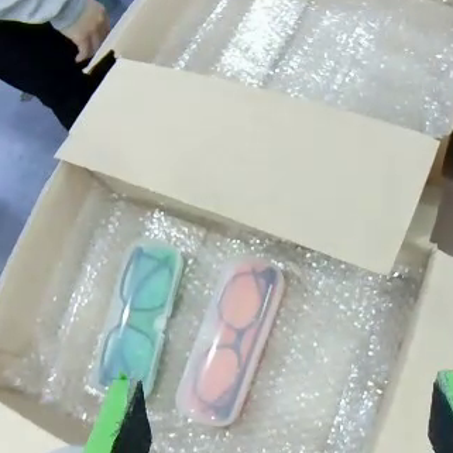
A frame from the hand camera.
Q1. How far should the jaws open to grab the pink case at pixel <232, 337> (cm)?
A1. roughly 6.5 cm

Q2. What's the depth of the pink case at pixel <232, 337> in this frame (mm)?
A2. roughly 491 mm

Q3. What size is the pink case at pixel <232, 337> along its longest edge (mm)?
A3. roughly 171 mm

